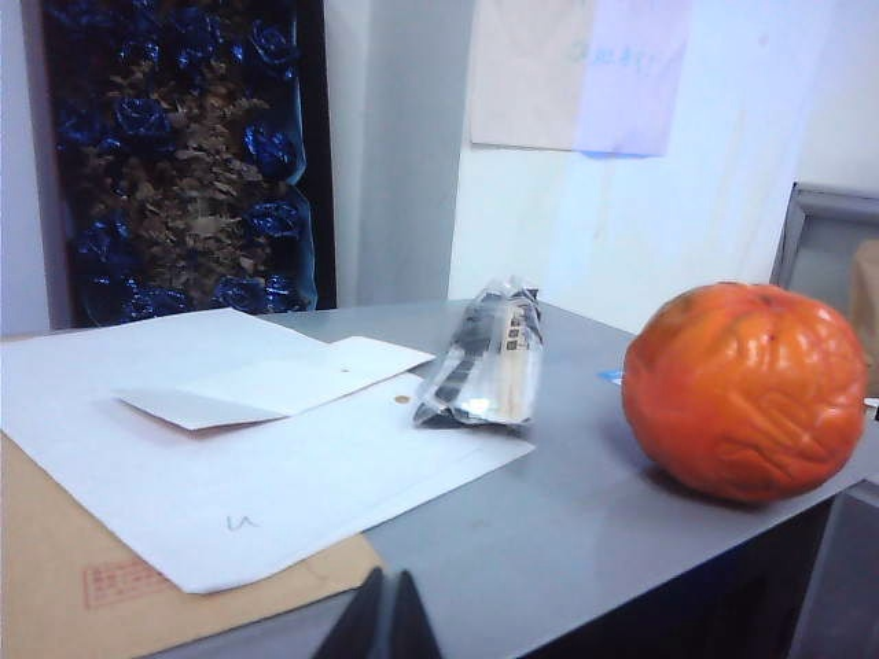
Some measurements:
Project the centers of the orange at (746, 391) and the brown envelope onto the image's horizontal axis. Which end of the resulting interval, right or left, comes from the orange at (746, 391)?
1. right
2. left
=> 1
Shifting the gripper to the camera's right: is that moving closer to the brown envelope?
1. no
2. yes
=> 1
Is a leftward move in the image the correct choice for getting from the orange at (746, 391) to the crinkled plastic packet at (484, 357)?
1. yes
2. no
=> 1
